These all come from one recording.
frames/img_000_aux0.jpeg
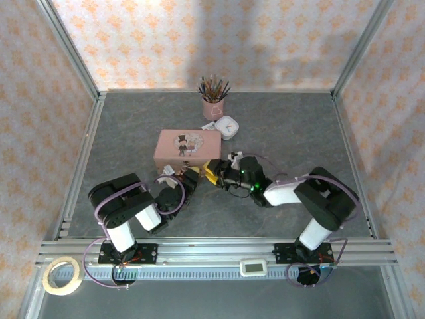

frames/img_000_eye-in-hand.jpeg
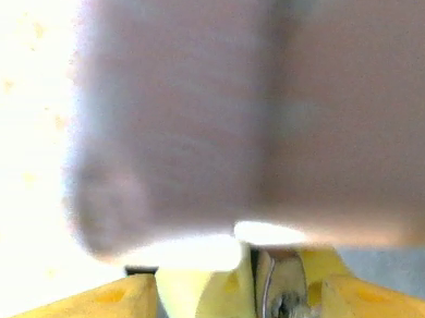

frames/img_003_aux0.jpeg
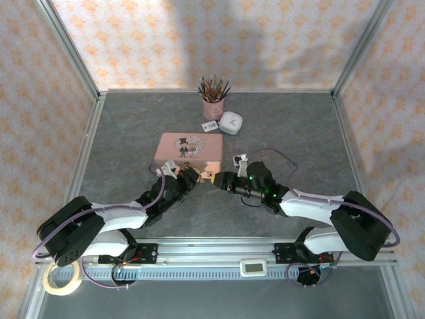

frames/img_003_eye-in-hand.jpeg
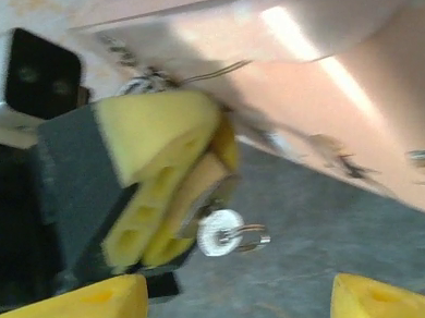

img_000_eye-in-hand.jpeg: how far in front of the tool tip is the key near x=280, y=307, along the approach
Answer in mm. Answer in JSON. {"answer_mm": 13}
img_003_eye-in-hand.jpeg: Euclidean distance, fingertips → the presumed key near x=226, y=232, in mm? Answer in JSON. {"answer_mm": 45}
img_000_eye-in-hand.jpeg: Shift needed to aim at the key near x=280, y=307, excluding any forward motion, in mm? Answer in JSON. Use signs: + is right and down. {"right_mm": 11, "down_mm": 18}
